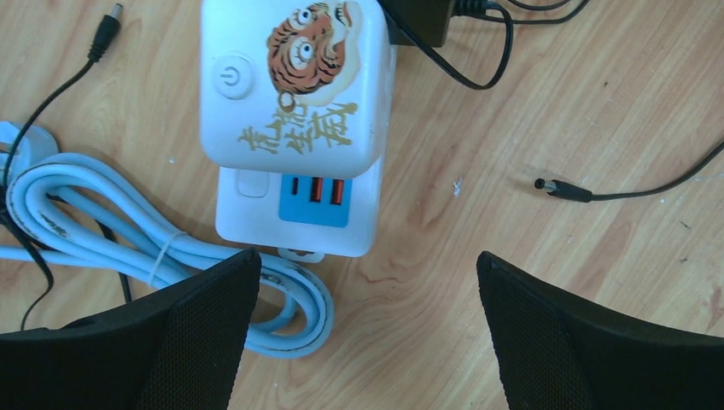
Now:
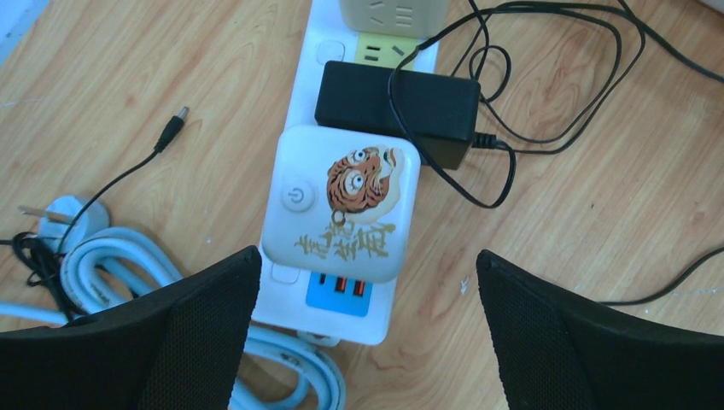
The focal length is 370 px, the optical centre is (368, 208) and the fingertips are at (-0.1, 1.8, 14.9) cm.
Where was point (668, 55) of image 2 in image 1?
out of view
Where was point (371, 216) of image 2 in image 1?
[326, 95]
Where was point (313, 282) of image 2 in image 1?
[285, 193]
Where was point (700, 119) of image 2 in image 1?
out of view
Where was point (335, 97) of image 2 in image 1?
out of view
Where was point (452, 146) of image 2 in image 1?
[430, 6]
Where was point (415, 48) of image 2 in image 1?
out of view
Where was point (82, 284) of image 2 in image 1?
[32, 215]
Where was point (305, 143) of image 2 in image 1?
[233, 10]
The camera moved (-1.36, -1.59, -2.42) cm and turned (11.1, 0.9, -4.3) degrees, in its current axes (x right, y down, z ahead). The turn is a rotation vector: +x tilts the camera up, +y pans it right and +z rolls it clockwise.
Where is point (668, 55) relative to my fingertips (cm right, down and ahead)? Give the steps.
Match in image 1: out of view, so can't triangulate
Depth ≈ 22.8 cm
Right of the camera ≈ 18.8 cm
Down from the camera ≈ -9.6 cm
Offset = (right, down, depth) - fingertips = (18.8, -9.6, 22.8) - (-0.1, 1.8, 14.9) = (18.9, -11.4, 7.9) cm
Would closing now pinch that exact spot? no
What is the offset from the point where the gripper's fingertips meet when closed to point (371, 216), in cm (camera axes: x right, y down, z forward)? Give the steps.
Match in image 1: (326, 95)
Lens distortion: small
Without the rotation = (326, 95) rotated by (-11.1, -0.9, 4.3) degrees = (328, 167)
Shift in y = 167 - 216 = -49 px
Pixels from centre = 167 - 208 = -41 px
Depth = (focal length · move down - pixels from centre · move ahead) / shift = (370 · (-1.59) - (-41) · (-2.42)) / (-49) = (-588.3 - 99.22) / (-49) = -687.52 / (-49) = 14.0 cm
Right of the camera = (x - centre x) · depth / focal length = (371 - 368) · 14.0 / 370 = 0.1 cm
Down from the camera = (y - centre y) · depth / focal length = (216 - 208) · 14.0 / 370 = 0.3 cm
Offset = (right, down, depth) - fingertips = (0.1, 0.3, 14.0) - (-0.1, 1.8, 14.9) = (0.2, -1.5, -0.9) cm
Would closing now pinch that exact spot? maybe
